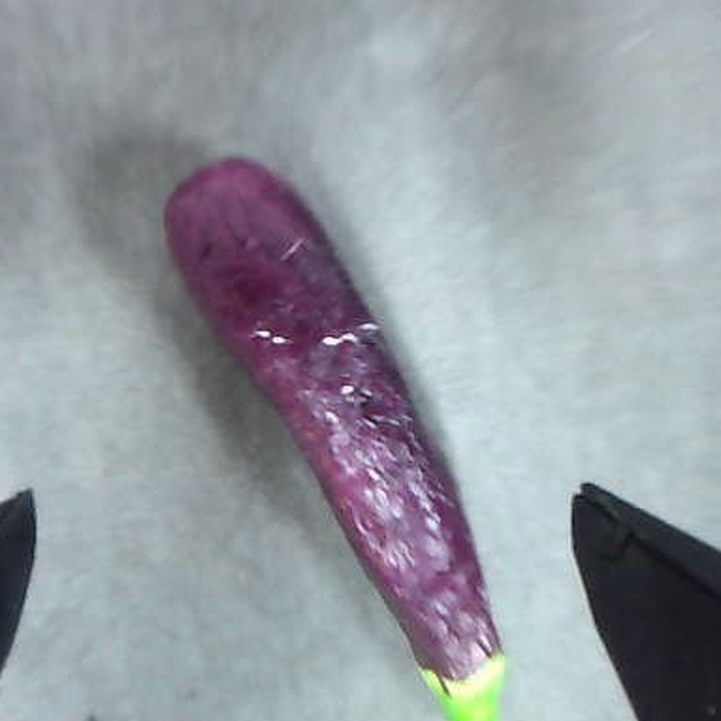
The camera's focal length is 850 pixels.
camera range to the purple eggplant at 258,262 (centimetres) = 20.7
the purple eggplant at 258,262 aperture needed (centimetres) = 3.0
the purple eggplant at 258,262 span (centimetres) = 15.5
